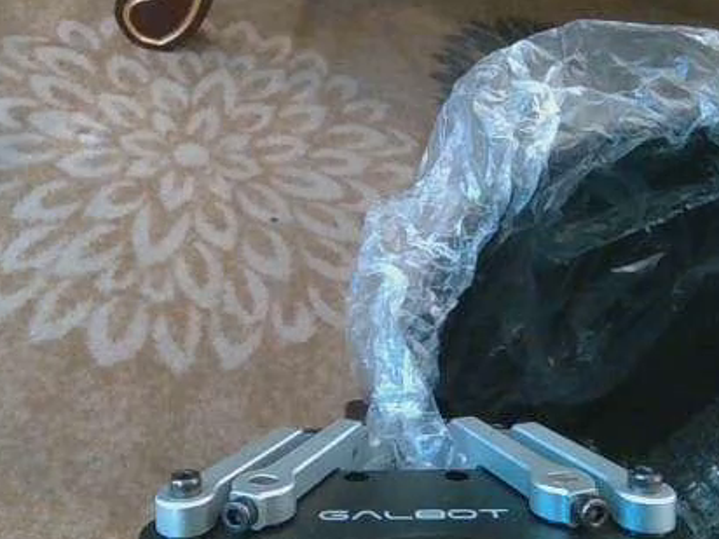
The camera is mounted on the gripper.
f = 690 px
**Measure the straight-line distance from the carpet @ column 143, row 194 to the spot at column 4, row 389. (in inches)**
My estimate is 8.1 inches.

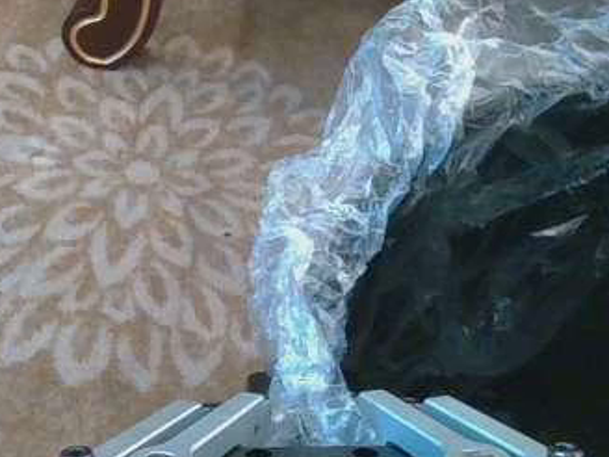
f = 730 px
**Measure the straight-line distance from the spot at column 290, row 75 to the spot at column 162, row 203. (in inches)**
My estimate is 10.1 inches.

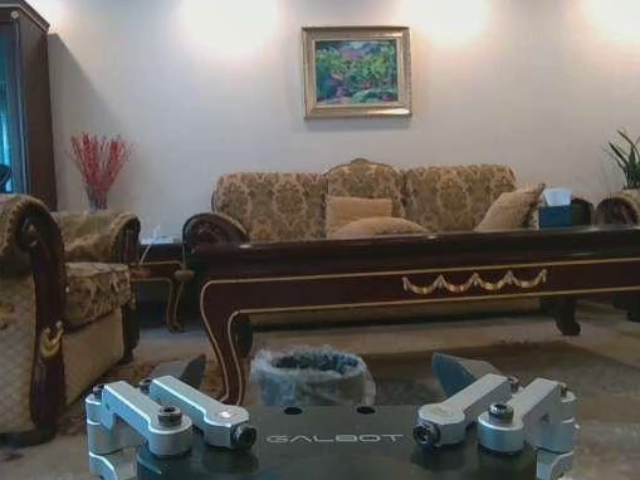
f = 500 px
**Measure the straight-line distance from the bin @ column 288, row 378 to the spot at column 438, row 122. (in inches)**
My estimate is 127.7 inches.

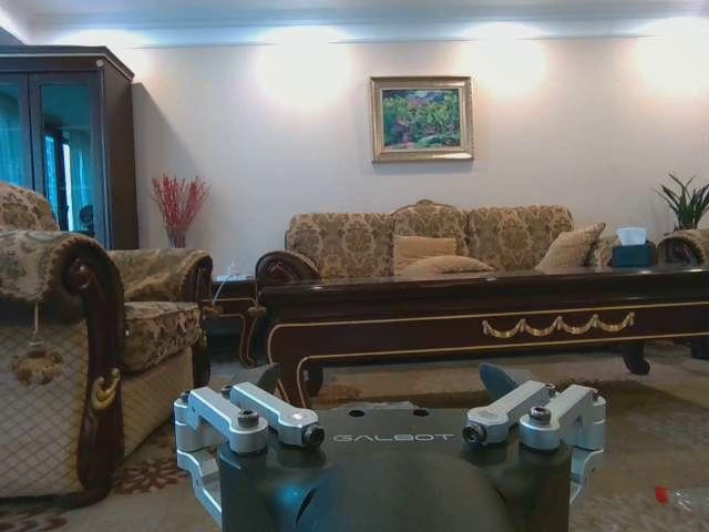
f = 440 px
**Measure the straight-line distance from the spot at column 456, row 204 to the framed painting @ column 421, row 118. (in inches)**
My estimate is 29.2 inches.

